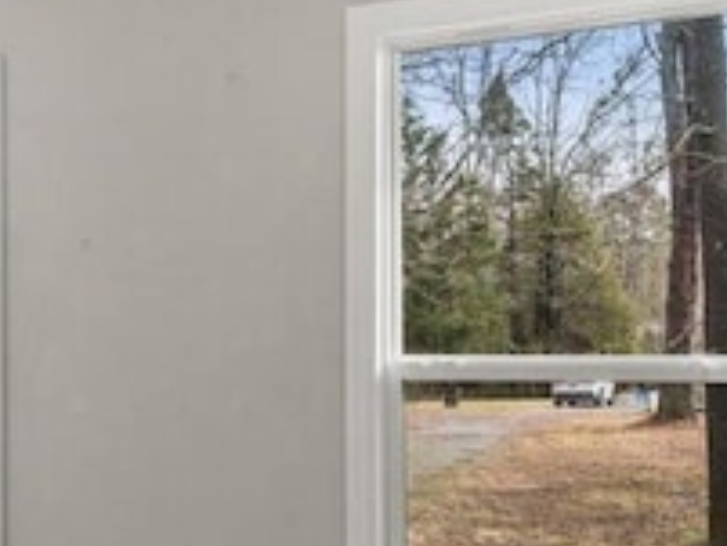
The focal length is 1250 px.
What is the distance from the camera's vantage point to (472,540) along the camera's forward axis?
9.79ft

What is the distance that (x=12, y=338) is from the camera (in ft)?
11.0

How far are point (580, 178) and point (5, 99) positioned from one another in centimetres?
156

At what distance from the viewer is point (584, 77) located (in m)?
2.97

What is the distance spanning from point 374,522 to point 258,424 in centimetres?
37

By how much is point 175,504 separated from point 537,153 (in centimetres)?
123

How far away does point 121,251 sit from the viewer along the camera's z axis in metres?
3.25

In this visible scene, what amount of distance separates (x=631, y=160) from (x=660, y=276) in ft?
0.87

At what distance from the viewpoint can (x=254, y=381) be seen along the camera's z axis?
3085 millimetres

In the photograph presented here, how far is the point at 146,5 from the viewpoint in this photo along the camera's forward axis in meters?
3.27

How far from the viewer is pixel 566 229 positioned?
2.96 m

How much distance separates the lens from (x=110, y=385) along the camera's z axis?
10.6 feet

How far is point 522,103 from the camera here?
3.01 metres

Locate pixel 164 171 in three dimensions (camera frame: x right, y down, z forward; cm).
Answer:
(-52, -26, 321)

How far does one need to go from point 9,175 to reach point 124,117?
1.30 ft

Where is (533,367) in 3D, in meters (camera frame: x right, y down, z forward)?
(0.37, 0.22, 2.91)

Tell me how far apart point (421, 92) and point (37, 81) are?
3.49 ft

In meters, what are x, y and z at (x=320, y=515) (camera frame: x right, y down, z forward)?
(-0.11, 0.58, 3.00)
